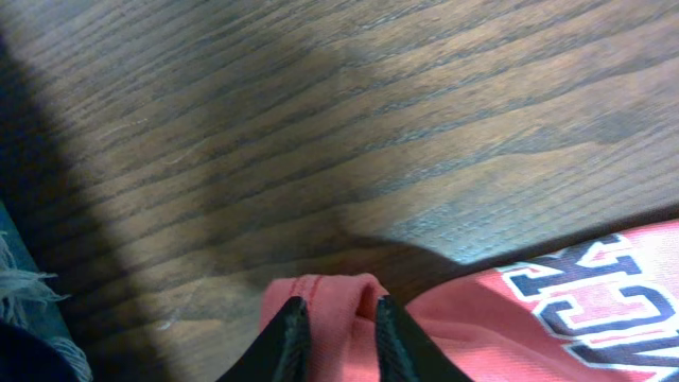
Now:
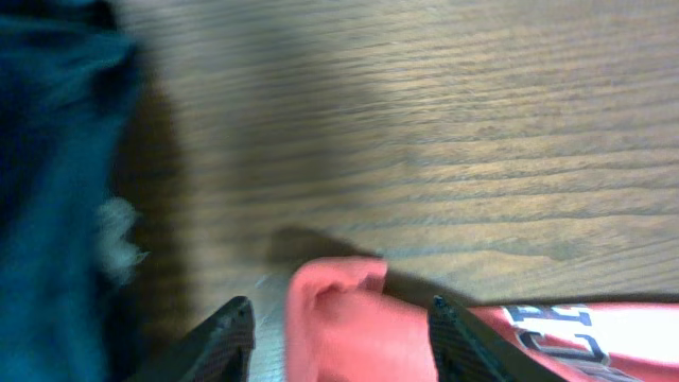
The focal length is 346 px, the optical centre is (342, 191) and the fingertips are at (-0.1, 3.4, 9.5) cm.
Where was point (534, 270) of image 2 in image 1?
[574, 166]
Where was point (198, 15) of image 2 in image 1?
out of view
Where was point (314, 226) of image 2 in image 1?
[250, 185]
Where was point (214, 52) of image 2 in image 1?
out of view
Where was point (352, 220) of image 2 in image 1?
[298, 163]
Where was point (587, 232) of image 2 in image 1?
[651, 90]
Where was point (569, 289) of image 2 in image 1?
[635, 181]
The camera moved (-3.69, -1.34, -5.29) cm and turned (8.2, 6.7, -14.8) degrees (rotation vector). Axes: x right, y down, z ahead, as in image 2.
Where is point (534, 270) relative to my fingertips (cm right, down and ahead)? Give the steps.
Same point in image 1: (574, 166)
Lens distortion: small
Without the rotation = (574, 166) rotated by (-8.2, -6.7, 14.8) degrees = (515, 267)
Shift in x = 515 − 534 = -19 px
Pixels from centre = 515 − 342 = 173 px
Depth = (focal length × move right − pixels from centre × move ahead) ÷ shift = (346 × (-3.69) − 173 × (-5.29)) ÷ (-19) = (-1276.74 − (-915.17)) ÷ (-19) = -361.57 ÷ (-19) = 19.0 cm
Right of the camera = (x − centre x) × depth ÷ focal length = (534 − 342) × 19.0 ÷ 346 = 10.5 cm
Down from the camera = (y − centre y) × depth ÷ focal length = (270 − 191) × 19.0 ÷ 346 = 4.3 cm
Offset = (right, down, depth) − fingertips = (10.5, 4.3, 19.0) − (-0.1, 3.4, 9.5) = (10.6, 0.9, 9.5) cm
Is that point where the fingertips would close? no
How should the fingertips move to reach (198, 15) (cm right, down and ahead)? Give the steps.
Same point in image 1: out of view, so can't triangulate
Estimated depth ≈ 19.6 cm
Right of the camera = (x − centre x) × depth ÷ focal length = (198 − 342) × 19.6 ÷ 346 = -8.2 cm
Down from the camera = (y − centre y) × depth ÷ focal length = (15 − 191) × 19.6 ÷ 346 = -10.0 cm
Offset = (right, down, depth) − fingertips = (-8.2, -10.0, 19.6) − (-0.1, 3.4, 9.5) = (-8.1, -13.4, 10.1) cm
Is that point where the fingertips would close? no
